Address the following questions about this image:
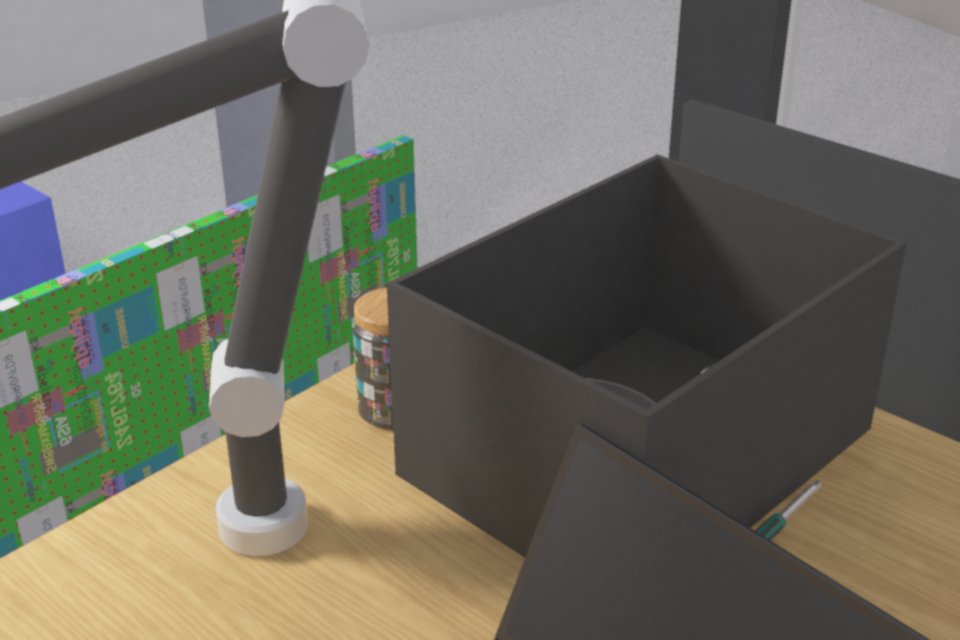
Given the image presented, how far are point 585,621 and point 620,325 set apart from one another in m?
0.521

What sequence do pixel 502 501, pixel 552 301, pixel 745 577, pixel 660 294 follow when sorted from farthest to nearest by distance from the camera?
pixel 660 294
pixel 552 301
pixel 502 501
pixel 745 577

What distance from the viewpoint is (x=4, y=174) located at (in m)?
0.914

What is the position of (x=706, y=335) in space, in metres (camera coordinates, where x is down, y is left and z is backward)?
(0.018, -0.256, -1.447)

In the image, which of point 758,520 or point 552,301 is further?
point 552,301

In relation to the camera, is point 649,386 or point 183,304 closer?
point 649,386

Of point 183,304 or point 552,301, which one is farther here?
point 183,304

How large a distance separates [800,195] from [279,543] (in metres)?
0.917

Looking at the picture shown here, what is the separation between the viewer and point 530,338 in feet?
4.422

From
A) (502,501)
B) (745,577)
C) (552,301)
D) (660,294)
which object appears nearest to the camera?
(745,577)

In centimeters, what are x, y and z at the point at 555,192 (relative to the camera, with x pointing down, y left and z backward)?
(-37.2, -22.0, -372.8)

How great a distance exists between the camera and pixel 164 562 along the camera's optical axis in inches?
45.95

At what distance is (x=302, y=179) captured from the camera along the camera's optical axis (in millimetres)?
1004

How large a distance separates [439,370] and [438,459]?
103 mm

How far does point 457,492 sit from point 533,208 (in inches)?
97.75

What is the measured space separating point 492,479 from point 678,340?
40.6 centimetres

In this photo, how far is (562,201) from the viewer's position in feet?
4.283

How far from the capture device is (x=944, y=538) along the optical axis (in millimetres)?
1192

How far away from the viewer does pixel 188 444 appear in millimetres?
1621

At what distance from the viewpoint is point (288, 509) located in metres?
1.177

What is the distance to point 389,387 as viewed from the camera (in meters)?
1.306

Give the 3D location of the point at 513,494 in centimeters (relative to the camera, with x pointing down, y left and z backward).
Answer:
(15.6, -3.0, -114.6)

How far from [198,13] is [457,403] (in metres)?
3.714
